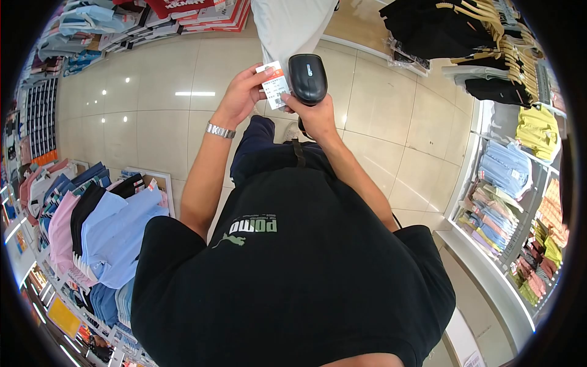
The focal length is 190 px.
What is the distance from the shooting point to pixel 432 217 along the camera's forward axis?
1529 millimetres

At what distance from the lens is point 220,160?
1.185ft

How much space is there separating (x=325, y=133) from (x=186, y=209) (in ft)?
1.02

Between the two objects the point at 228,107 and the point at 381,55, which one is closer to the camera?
the point at 228,107

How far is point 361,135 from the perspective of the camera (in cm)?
128.1

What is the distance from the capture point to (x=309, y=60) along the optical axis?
0.29 metres

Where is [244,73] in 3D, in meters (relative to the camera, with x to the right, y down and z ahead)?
(-0.083, -0.209, 0.310)

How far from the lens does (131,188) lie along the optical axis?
85.0 cm

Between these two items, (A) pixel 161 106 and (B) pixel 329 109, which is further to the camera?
(A) pixel 161 106

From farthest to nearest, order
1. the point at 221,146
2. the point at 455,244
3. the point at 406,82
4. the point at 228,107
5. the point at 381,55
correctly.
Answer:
the point at 455,244 → the point at 406,82 → the point at 381,55 → the point at 221,146 → the point at 228,107

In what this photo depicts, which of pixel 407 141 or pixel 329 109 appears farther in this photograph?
pixel 407 141

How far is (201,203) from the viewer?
352 millimetres

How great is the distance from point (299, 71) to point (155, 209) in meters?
1.26

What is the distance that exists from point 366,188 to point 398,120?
1.22m

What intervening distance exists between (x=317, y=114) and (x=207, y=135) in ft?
0.69

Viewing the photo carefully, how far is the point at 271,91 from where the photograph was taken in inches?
12.87

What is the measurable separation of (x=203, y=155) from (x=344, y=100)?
1.16 m

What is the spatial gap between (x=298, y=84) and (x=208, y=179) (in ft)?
0.81

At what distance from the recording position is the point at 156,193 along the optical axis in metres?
1.02

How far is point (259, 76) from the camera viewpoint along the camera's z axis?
29.4 cm

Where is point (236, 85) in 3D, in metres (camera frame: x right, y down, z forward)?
(-0.089, -0.168, 0.288)

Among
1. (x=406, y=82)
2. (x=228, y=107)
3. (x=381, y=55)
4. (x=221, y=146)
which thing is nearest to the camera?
(x=228, y=107)

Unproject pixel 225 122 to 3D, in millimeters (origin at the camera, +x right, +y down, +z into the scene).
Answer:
(-116, -111, 326)
